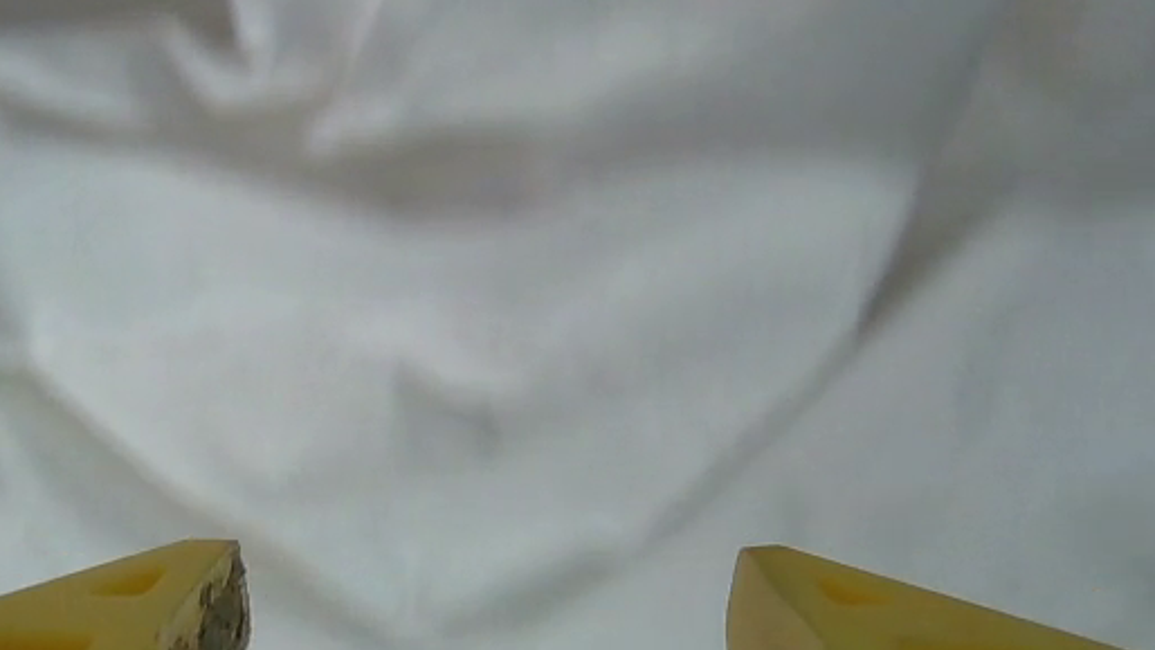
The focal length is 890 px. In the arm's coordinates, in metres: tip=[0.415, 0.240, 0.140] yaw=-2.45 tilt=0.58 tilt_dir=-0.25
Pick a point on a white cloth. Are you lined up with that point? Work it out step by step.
White cloth: pixel (464, 291)
Where the gripper would land: (678, 407)
Offset right in the picture ≈ -0.054 m
Offset up in the picture ≈ 0.027 m
Picture right, in the arm's axes = (cos(yaw), sin(yaw)) = (cos(-2.45), sin(-2.45)) = (-0.770, -0.638)
Picture up, in the arm's axes = (-sin(yaw), cos(yaw)) = (0.638, -0.770)
Move = offset right × picture right + offset up × picture up = -0.054 × (-0.770, -0.638) + 0.027 × (0.638, -0.770) = (0.059, 0.014) m
New position = tip + move = (0.415, 0.240) + (0.059, 0.014) = (0.474, 0.254) m
Length of the move = √(0.059² + 0.014²) = 0.061 m
Lined up (within 0.02 m)? 0.061 ≥ 0.02, so no
